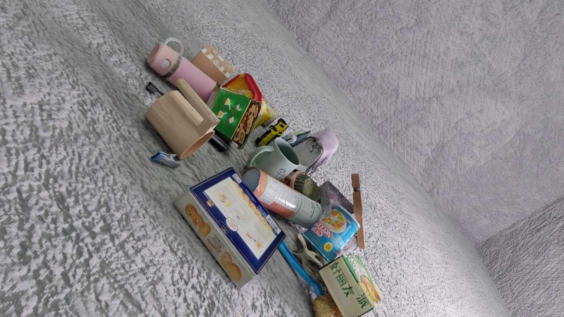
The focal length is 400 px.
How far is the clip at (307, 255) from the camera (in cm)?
86.9
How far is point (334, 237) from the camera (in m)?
0.873
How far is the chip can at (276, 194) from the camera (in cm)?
90.6
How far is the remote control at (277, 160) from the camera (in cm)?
101.7
